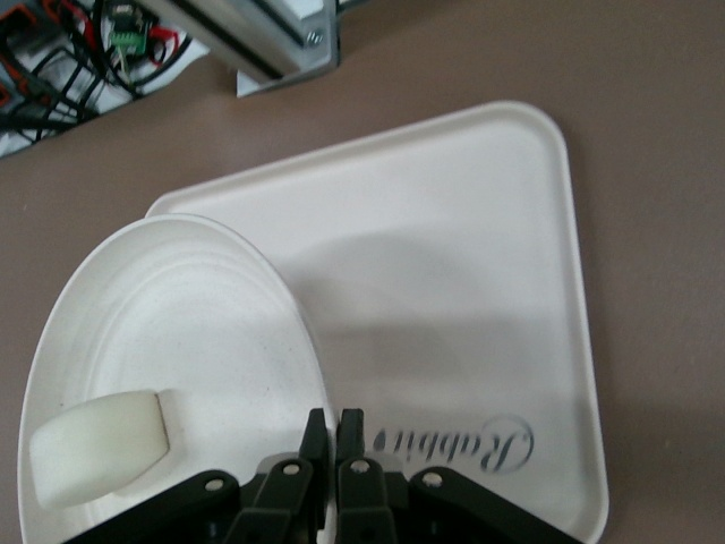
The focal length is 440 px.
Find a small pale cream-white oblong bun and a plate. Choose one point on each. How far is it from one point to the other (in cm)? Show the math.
Small pale cream-white oblong bun: pixel (94, 448), depth: about 19.1 cm
Plate: pixel (175, 311), depth: about 21.4 cm
Offset across the image: about 6.4 cm
Depth offset = 21.4 - 19.1 = 2.3 cm
Distance = sqrt(offset across the image^2 + depth offset^2) = sqrt(6.4^2 + 2.3^2) = 6.8 cm
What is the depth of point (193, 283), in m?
0.21
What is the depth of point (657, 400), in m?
0.19
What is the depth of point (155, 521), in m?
0.10
